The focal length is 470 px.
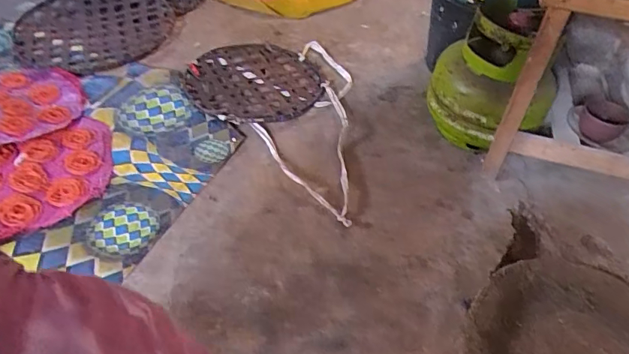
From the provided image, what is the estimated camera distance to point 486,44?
1.010 m

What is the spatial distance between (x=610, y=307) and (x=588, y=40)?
25.05 inches

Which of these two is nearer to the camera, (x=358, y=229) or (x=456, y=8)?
(x=358, y=229)

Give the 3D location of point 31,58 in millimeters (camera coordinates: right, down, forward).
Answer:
(-811, -341, 1343)

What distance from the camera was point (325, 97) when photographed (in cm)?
121.9

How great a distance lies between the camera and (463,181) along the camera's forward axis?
104.8cm

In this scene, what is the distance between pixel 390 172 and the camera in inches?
42.28

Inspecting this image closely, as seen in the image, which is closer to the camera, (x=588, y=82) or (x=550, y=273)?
(x=550, y=273)

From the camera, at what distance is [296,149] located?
1.103 m

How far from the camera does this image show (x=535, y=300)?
857 millimetres

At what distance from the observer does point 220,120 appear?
3.722 ft

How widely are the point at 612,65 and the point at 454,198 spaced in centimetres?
50.8

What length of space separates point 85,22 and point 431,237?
1327 mm

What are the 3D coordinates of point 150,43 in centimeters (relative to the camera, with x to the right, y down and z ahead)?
(-50.2, -40.8, 143.7)

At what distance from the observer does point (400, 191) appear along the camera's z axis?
104.0cm

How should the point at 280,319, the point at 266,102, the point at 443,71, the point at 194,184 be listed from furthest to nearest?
the point at 266,102 → the point at 443,71 → the point at 194,184 → the point at 280,319

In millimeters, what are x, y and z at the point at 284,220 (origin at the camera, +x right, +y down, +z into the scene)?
(-60, 85, 927)

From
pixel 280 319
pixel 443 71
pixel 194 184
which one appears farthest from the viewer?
pixel 443 71

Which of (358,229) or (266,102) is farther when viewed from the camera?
(266,102)

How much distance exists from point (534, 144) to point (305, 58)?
712 millimetres

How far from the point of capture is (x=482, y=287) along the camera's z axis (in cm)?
84.8

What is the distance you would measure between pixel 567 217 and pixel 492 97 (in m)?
0.305

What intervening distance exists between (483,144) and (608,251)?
326 mm
